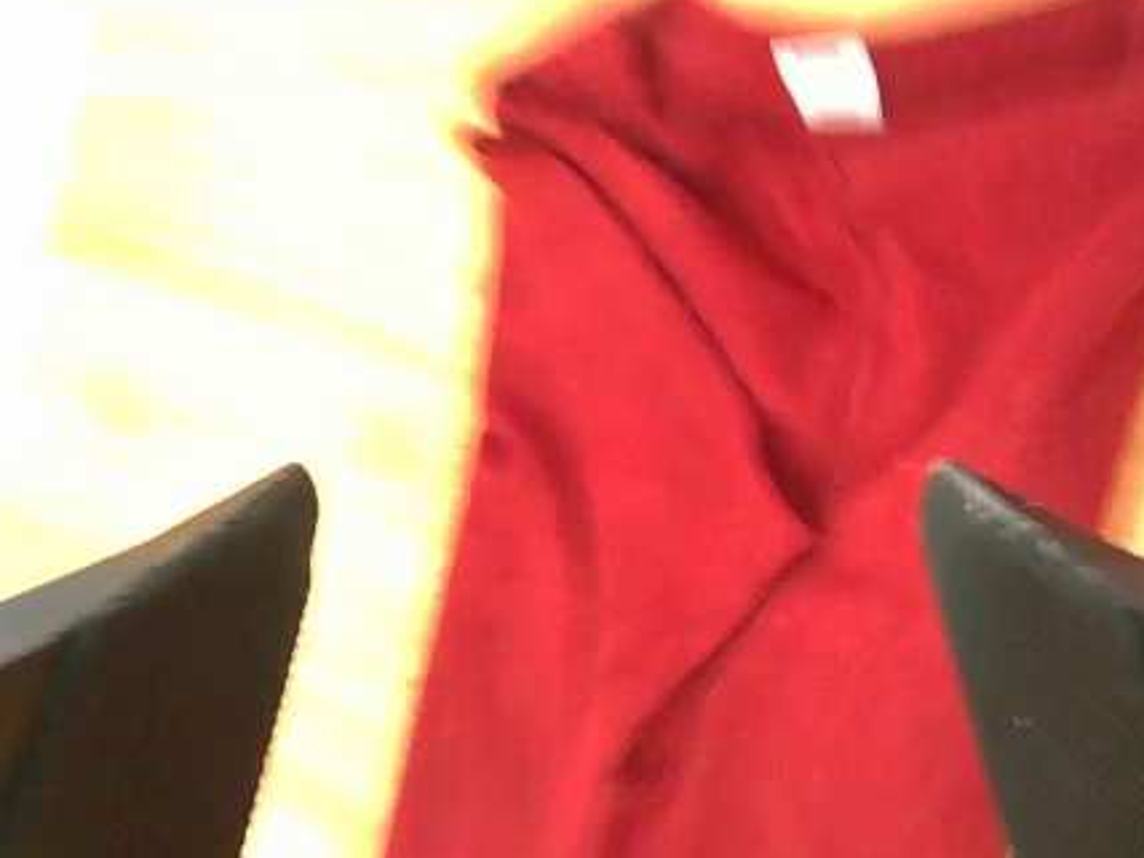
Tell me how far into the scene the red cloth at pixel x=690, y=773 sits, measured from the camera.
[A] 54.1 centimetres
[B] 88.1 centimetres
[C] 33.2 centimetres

C

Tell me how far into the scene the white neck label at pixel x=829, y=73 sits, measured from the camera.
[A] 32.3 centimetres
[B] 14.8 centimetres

A

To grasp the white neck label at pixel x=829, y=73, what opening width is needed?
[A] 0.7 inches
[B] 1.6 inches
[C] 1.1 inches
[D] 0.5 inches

C

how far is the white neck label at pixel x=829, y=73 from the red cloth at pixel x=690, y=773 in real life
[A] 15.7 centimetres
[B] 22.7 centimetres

B

